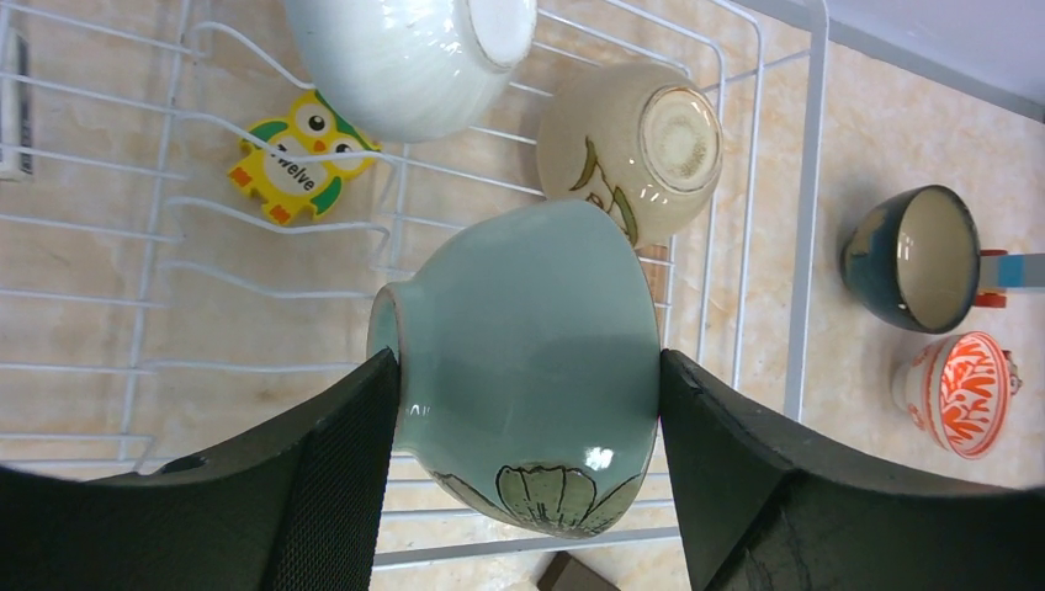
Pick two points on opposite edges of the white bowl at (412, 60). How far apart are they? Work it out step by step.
Physical size ~ 8.3 cm
Edges: (309, 71), (510, 71)
Size in the image = 510 - 309 = 201 px
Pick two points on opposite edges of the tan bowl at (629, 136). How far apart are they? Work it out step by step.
Physical size ~ 10.7 cm
Edges: (552, 100), (713, 191)
Size in the image = sqrt((713 - 552)**2 + (191 - 100)**2) = 185 px
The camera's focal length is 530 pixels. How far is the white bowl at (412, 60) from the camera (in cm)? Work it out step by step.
Distance = focal length * physical size / size in the image = 530 * 8.3 / 201 = 21.9 cm
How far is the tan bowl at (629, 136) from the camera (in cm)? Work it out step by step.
Distance = focal length * physical size / size in the image = 530 * 10.7 / 185 = 30.7 cm
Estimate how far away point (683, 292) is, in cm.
40.5
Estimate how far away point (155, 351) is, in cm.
26.2
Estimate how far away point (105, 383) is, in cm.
25.3
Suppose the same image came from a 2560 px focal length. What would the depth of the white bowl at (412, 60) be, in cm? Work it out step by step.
Distance = focal length * physical size / size in the image = 2560 * 8.3 / 201 = 105.7 cm
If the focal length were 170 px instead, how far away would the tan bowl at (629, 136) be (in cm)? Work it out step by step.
Distance = focal length * physical size / size in the image = 170 * 10.7 / 185 = 9.8 cm
